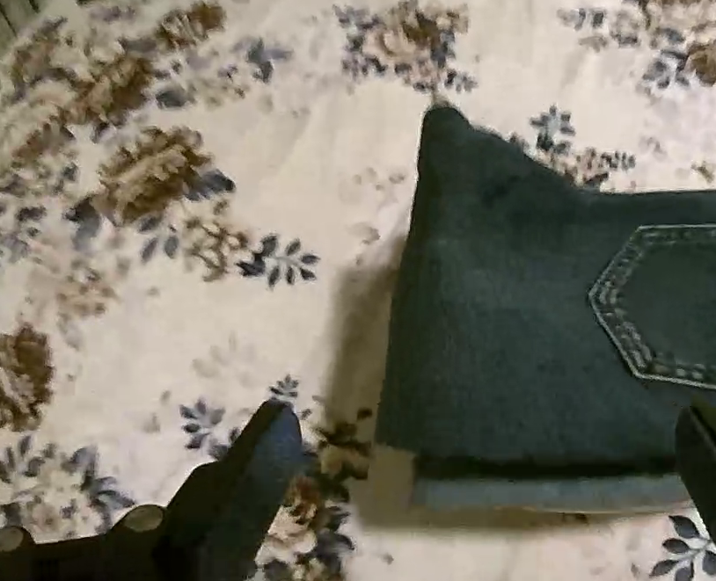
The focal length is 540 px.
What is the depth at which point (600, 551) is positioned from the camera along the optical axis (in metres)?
0.352

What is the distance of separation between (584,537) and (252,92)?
1.956 feet

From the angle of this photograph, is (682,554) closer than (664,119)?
Yes

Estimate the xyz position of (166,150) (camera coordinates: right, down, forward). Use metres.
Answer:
(-0.238, -0.162, 0.620)

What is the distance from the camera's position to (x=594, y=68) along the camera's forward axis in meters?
0.573

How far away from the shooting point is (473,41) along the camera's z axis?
62.7 cm

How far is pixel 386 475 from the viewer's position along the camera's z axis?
414 mm

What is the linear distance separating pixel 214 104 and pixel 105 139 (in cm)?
16.1

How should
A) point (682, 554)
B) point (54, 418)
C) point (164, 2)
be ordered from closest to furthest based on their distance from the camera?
point (682, 554), point (54, 418), point (164, 2)

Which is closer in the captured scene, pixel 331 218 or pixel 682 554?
pixel 682 554

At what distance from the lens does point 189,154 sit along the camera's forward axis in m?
0.610

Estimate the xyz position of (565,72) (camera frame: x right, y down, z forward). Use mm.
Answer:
(237, -260, 577)

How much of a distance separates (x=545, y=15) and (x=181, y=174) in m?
0.511

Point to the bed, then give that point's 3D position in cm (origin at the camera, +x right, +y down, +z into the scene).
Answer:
(146, 294), at (-21.9, 0.6, 53.3)

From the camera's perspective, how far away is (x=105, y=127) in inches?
26.22

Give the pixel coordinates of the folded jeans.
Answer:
[569,310]

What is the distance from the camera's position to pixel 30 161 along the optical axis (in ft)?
2.200

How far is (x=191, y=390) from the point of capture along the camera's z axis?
0.478 meters

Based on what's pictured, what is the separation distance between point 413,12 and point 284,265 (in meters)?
0.407
